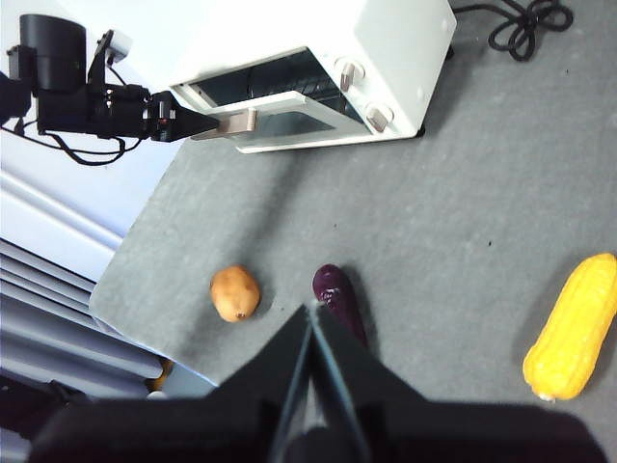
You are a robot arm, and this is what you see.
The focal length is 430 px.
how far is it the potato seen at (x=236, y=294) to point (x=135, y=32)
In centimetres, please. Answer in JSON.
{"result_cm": 107.0}
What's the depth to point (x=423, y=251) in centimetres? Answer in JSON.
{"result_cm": 50.5}
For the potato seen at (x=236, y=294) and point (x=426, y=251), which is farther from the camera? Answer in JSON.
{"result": "potato seen at (x=236, y=294)"}
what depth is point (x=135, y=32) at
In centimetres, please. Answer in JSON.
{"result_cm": 129.7}
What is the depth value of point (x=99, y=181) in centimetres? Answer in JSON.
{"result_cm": 149.9}
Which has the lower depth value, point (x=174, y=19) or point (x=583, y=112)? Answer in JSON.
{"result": "point (x=583, y=112)"}
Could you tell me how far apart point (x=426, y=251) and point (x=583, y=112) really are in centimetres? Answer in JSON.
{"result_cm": 22.5}
